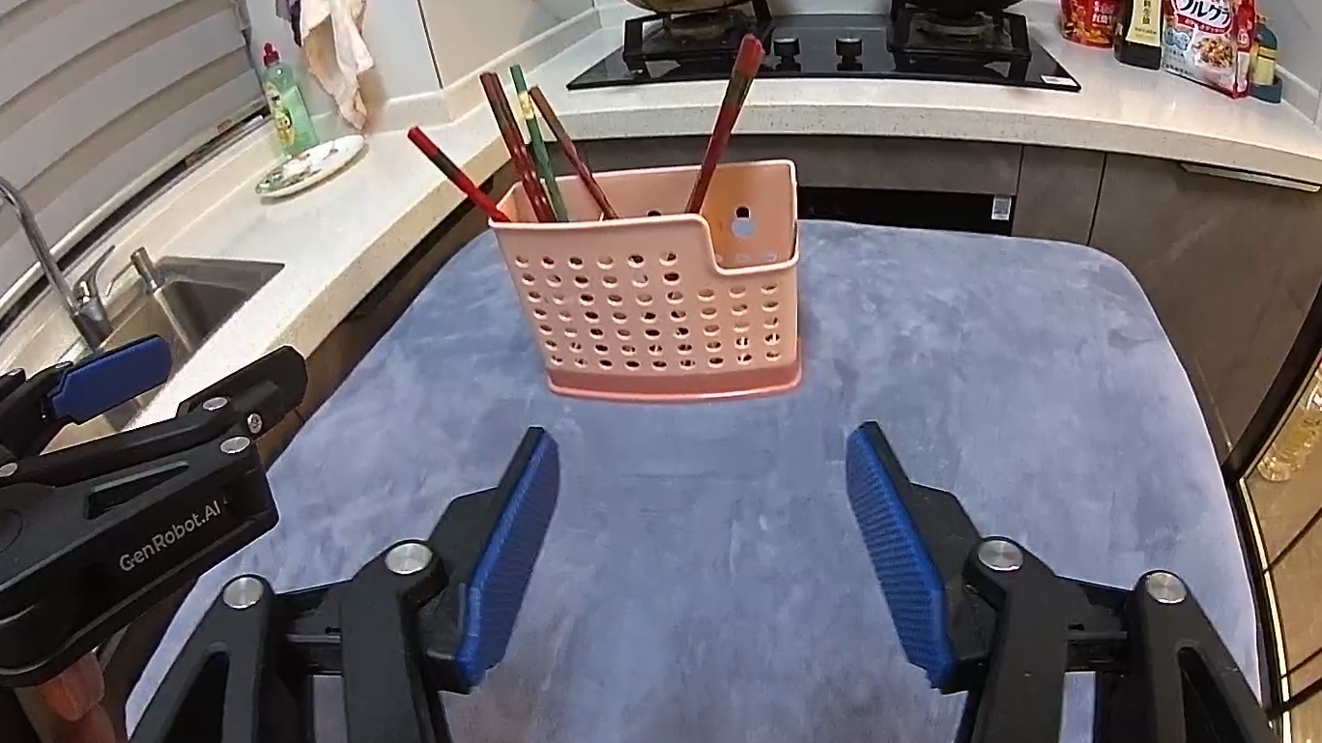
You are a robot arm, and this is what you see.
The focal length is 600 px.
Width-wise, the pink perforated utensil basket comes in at 179 mm.
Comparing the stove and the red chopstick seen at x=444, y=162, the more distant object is the stove.
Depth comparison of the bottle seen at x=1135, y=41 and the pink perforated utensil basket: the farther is the bottle.
